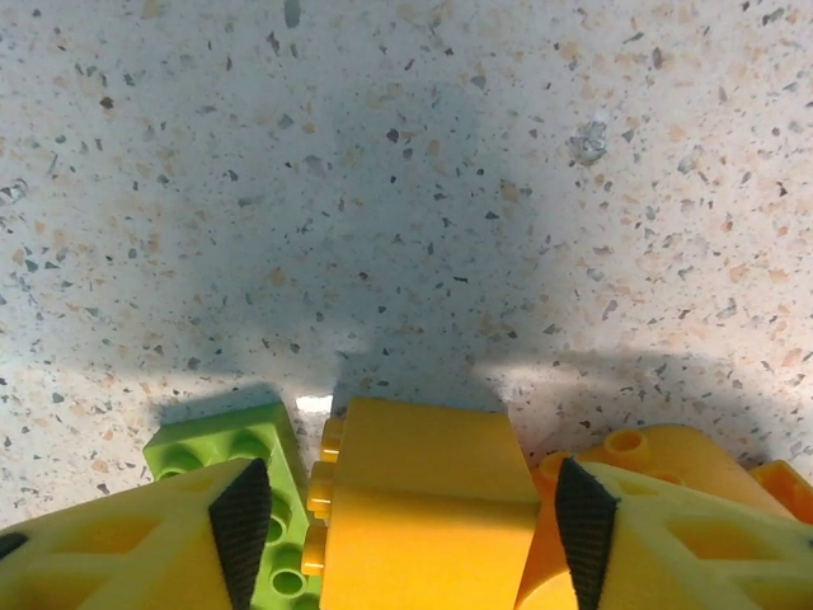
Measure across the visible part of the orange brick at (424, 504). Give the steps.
True span ≈ 4.3 cm
Endpoints: (310, 504), (539, 504)
Span in the image = 539 - 310 = 229 px
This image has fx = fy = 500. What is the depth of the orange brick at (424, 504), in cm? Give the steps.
Depth = focal length · true span / span in the image = 500 · 4.3 / 229 = 9.4 cm
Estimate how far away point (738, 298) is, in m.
0.111
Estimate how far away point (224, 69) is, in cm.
9.6
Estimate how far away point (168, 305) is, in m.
0.110
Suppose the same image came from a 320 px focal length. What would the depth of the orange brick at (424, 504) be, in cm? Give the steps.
Depth = focal length · true span / span in the image = 320 · 4.3 / 229 = 6.0 cm
